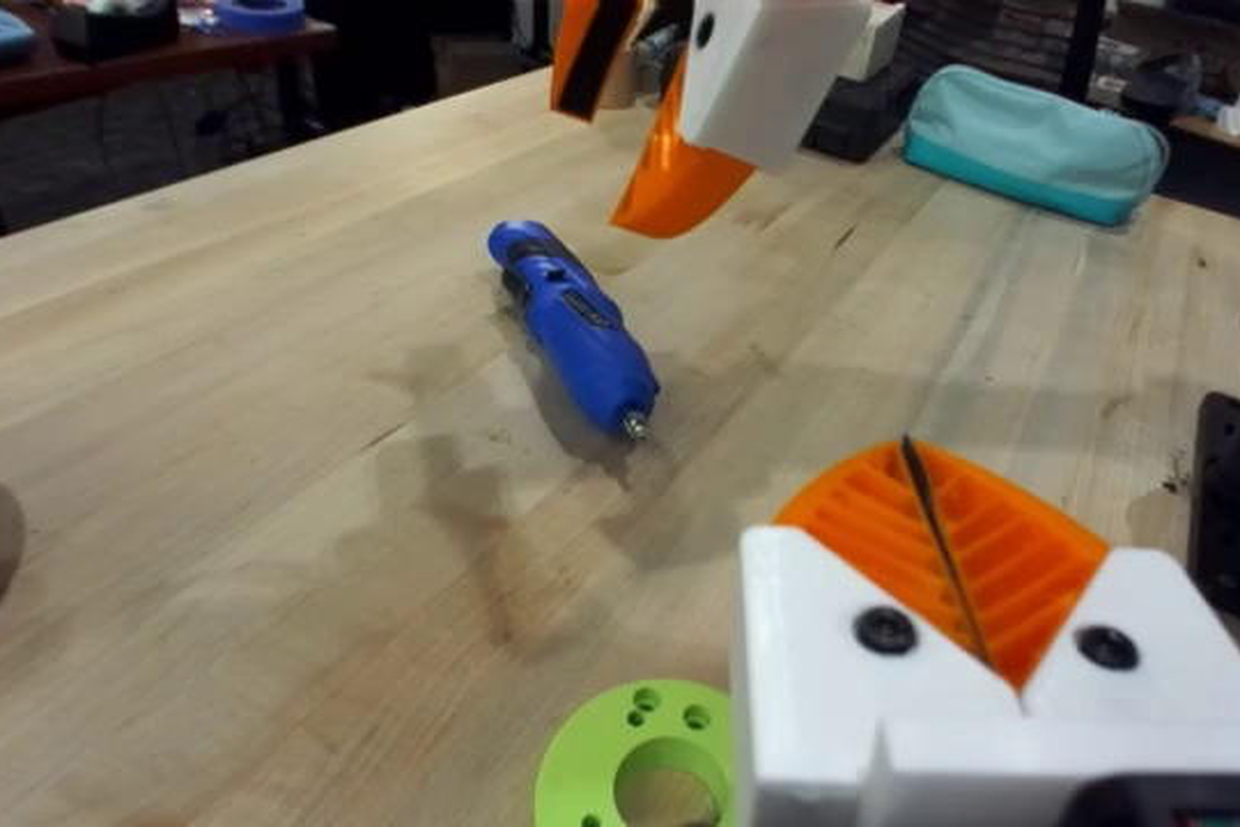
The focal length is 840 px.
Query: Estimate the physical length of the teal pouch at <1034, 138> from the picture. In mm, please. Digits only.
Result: 236
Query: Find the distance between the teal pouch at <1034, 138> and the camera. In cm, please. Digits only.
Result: 77.9
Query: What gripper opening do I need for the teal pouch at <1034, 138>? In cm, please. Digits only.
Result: 10.2
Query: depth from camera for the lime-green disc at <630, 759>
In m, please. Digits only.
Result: 0.293
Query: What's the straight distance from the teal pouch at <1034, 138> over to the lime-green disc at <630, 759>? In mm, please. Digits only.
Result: 703
